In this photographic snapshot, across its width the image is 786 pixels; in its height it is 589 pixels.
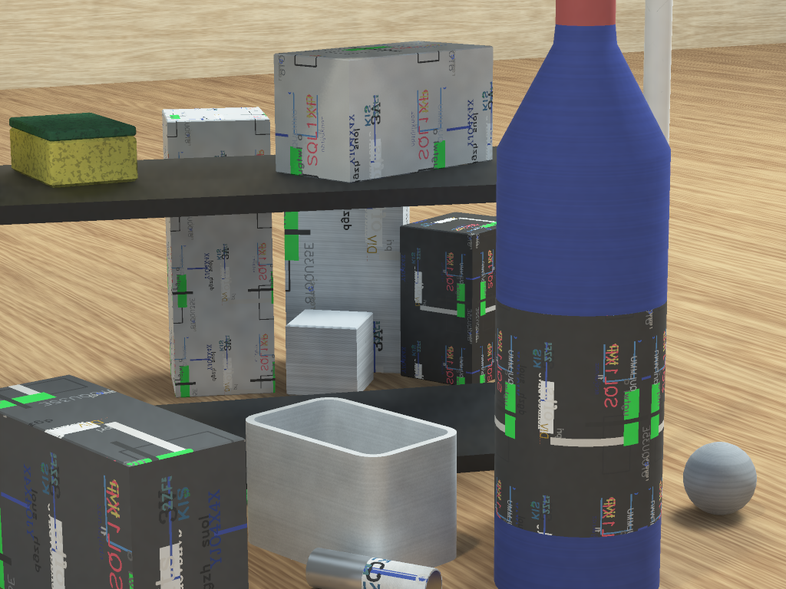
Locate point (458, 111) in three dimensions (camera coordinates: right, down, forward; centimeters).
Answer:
(4.3, -11.9, 121.0)

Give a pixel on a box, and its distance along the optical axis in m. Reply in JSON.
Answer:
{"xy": [382, 110], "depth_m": 1.159}

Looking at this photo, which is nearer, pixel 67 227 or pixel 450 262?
pixel 450 262

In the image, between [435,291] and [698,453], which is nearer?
[698,453]

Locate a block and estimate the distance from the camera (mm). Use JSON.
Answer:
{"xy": [329, 352], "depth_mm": 1344}

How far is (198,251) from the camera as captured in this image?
133.3 centimetres

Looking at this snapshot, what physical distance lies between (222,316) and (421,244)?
15.7 centimetres

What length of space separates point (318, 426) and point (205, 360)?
28.6 centimetres

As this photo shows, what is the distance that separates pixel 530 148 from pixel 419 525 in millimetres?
221

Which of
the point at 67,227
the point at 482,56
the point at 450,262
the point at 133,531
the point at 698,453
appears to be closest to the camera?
the point at 133,531

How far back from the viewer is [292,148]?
1.179 metres

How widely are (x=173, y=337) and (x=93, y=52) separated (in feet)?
7.581

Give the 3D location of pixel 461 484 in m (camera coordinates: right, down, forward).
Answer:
(0.043, 0.118, 1.153)

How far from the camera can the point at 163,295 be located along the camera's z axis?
169.7 cm

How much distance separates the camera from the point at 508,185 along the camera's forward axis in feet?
3.037

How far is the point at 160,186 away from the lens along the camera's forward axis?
44.90 inches

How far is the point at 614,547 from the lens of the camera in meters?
0.944

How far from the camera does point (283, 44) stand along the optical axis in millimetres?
3763

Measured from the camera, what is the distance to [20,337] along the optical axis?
5.059 ft
